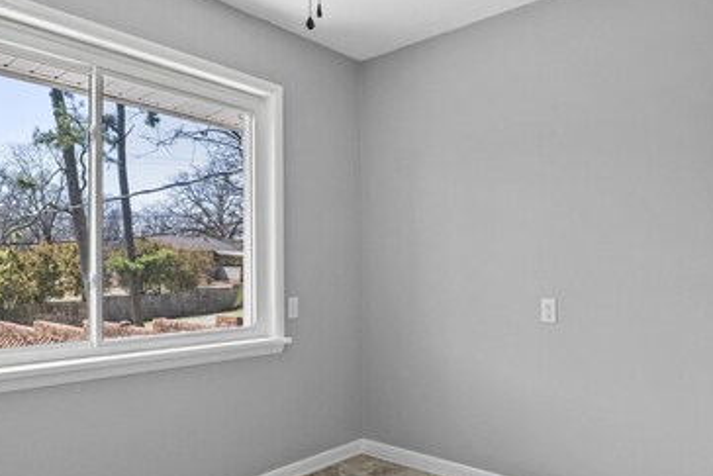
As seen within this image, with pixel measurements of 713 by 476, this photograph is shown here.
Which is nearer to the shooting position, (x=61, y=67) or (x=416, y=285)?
(x=61, y=67)

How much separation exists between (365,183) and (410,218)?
0.42m

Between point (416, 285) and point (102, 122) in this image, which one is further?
point (416, 285)

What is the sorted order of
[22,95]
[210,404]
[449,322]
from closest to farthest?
[22,95]
[210,404]
[449,322]

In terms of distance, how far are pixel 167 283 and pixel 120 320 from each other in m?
0.30

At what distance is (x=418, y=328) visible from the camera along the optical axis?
11.0 feet

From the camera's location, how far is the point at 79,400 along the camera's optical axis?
224 centimetres

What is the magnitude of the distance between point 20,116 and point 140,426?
137 cm

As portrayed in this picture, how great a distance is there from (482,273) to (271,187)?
123 centimetres

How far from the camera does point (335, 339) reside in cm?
344

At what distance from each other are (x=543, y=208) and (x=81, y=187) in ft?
7.01

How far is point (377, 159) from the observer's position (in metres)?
3.57

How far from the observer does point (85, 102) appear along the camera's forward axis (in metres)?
2.43

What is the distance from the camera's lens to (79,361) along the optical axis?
222cm

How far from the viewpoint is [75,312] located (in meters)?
2.35

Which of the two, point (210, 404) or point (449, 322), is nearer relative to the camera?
point (210, 404)

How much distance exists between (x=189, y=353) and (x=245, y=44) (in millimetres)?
1600

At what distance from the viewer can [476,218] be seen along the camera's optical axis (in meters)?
3.12

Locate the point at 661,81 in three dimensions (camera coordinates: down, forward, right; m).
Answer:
(-0.66, 2.56, 1.30)

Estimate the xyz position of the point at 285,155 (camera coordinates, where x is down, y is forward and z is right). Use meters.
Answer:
(-0.45, 3.17, -0.40)

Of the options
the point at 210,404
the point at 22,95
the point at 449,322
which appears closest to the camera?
the point at 22,95

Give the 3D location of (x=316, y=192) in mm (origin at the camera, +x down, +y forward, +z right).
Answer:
(-256, 3361, -242)

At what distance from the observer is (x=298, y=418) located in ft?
10.4
